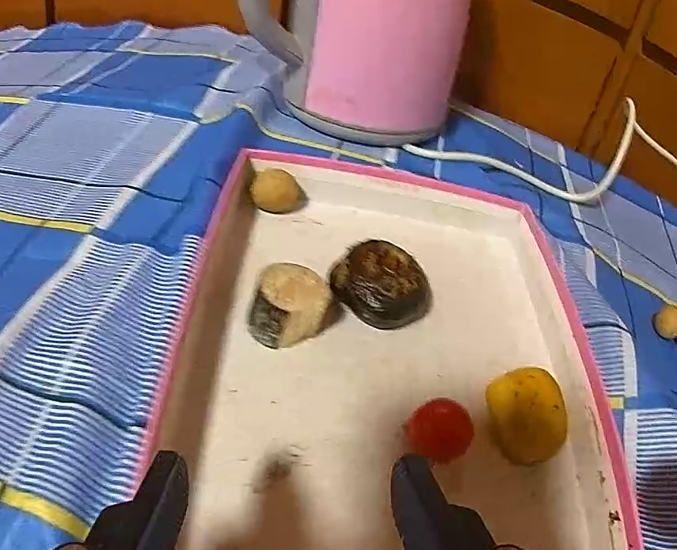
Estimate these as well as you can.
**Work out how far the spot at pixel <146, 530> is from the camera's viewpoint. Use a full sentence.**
From the lens, the spot at pixel <146, 530> is about 7.6 cm away.

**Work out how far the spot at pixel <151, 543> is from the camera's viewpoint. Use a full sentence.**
From the lens, the spot at pixel <151, 543> is about 7.5 cm away.

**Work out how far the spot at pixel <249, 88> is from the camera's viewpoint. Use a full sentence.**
From the lens, the spot at pixel <249, 88> is about 40.2 cm away.

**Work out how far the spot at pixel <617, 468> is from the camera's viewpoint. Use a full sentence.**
From the lens, the spot at pixel <617, 468> is about 17.5 cm away.

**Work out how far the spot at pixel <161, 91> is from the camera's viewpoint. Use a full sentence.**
From the lens, the spot at pixel <161, 91> is about 40.4 cm away.

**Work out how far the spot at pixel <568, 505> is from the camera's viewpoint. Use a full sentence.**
From the lens, the spot at pixel <568, 505> is about 18.6 cm away.

